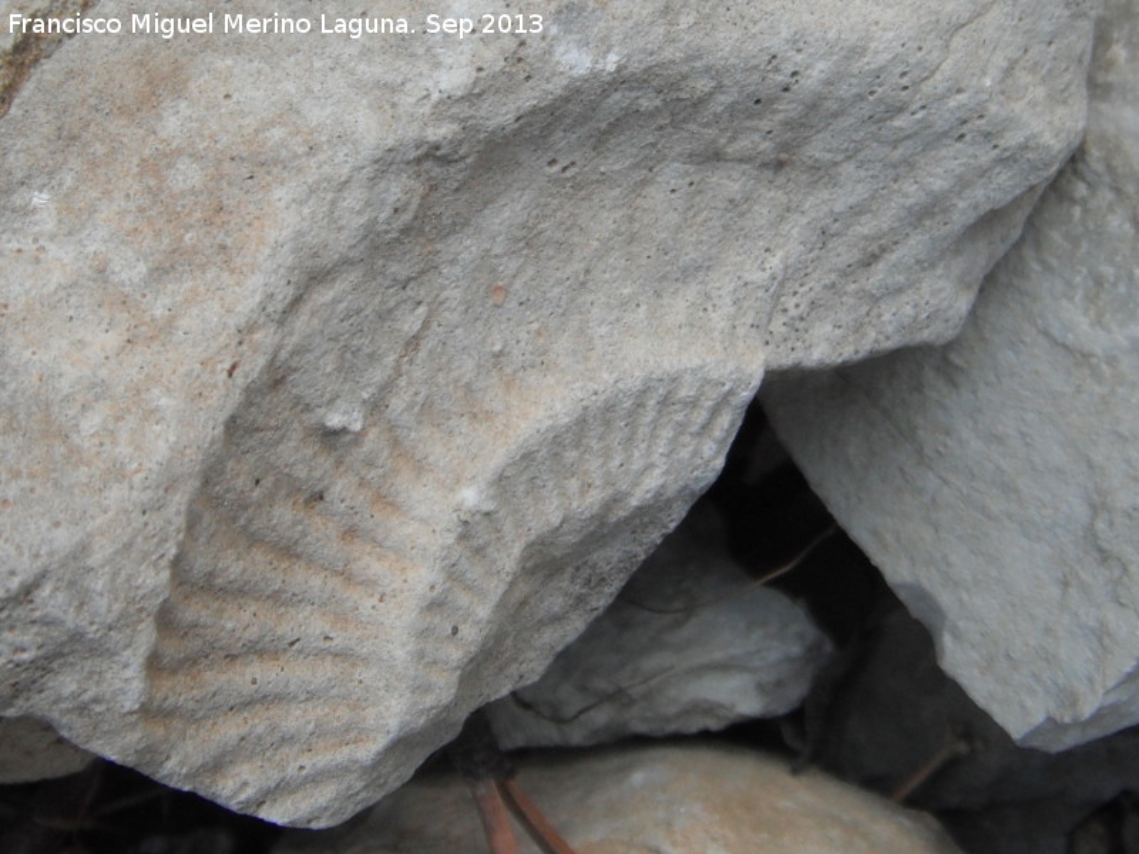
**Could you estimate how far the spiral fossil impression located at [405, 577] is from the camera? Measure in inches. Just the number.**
8.9

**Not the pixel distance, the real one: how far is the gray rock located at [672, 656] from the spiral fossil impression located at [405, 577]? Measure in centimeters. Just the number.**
8.2

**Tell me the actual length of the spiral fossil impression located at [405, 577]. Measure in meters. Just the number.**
0.085

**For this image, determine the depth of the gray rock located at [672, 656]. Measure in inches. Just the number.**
11.7

